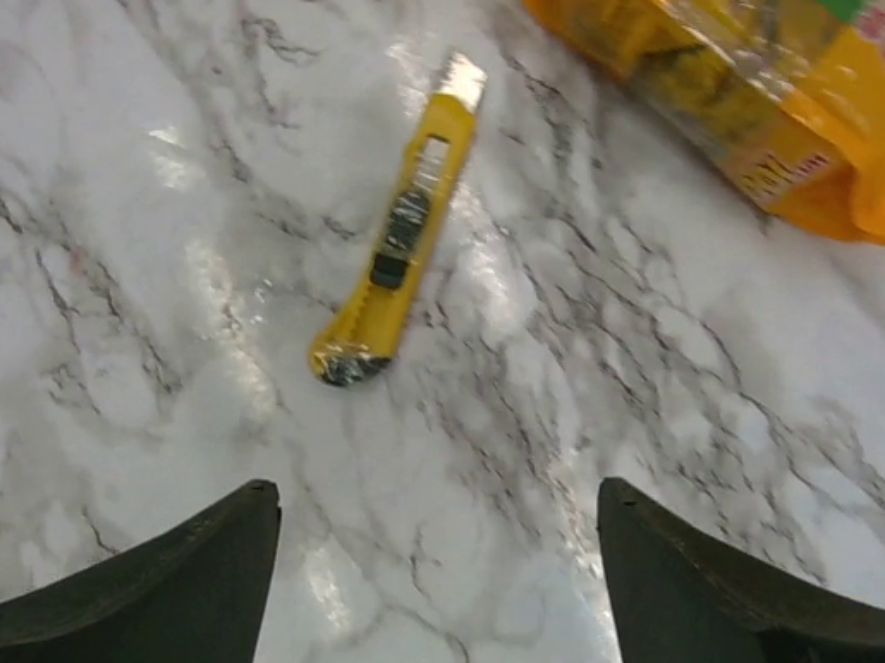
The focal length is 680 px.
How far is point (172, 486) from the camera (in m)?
0.290
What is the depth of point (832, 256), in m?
0.286
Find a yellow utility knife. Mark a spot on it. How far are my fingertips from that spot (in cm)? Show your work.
Where the fingertips would meet: pixel (435, 496), depth ≈ 14.9 cm
Yellow utility knife: pixel (353, 347), depth ≈ 27.9 cm
Forward = object depth - fingertip depth = 27.9 - 14.9 = 13.0 cm
Right of the fingertips ≈ -4.0 cm
Down from the fingertips ≈ -4.4 cm
Straight-line distance = √(forward² + right² + down²) = √(13.0² + (-4.0)² + (-4.4)²) = 14.3 cm
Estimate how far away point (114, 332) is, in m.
0.290
